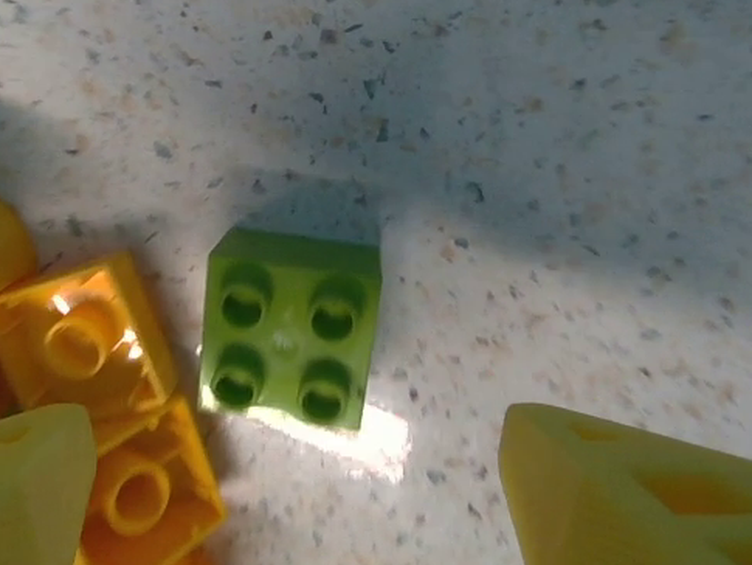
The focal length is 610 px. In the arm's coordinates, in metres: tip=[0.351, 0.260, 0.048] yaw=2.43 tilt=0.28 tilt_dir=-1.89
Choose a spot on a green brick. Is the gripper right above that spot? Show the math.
Green brick: at (292, 301)
Spot straight below the gripper: (305, 379)
Offset right in the picture: about -0.003 m
Offset up in the picture: about 0.014 m
Picture right, in the arm's axes = (cos(yaw), sin(yaw)) = (cos(2.43), sin(2.43)) = (-0.757, 0.653)
Picture up, in the arm's axes = (-sin(yaw), cos(yaw)) = (-0.653, -0.757)
Move = offset right * picture right + offset up * picture up = -0.003 * (-0.757, 0.653) + 0.014 * (-0.653, -0.757) = (-0.007, -0.013) m
New position = tip + move = (0.351, 0.260) + (-0.007, -0.013) = (0.344, 0.247) m
Distance to move = sqrt((-0.007)^2 + (-0.013)^2) = 0.015 m
Lined up (within 0.02 m)? 0.015 < 0.02, so yes
